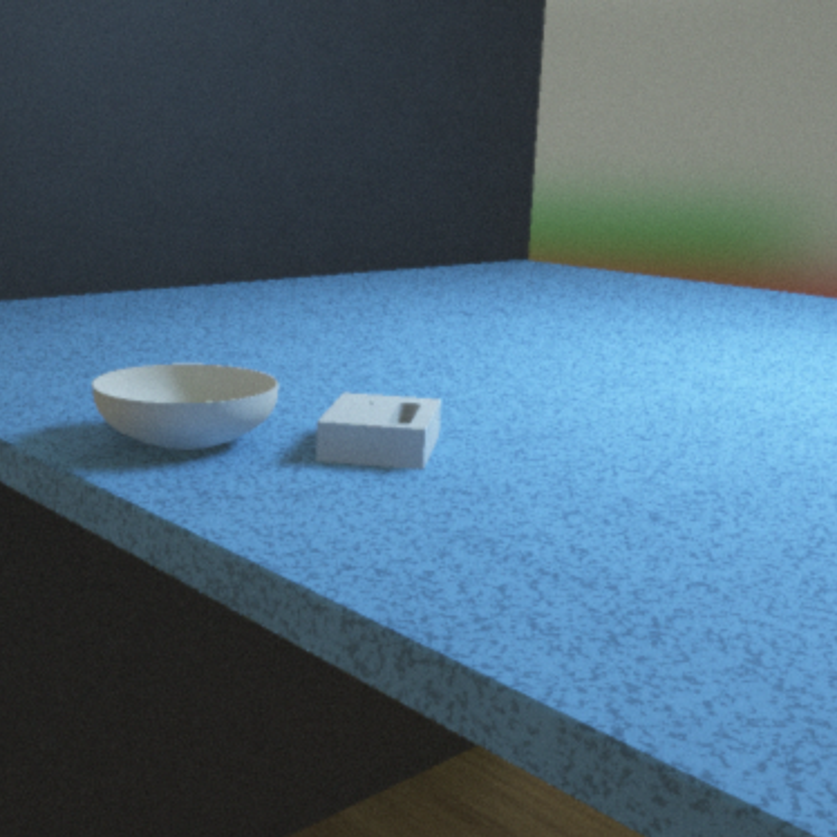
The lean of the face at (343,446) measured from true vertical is 0 degrees.
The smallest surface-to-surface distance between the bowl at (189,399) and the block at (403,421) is 33 millimeters.
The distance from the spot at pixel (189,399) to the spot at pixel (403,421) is 150 millimeters.
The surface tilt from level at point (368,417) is 2 degrees.
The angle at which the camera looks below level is 14 degrees.
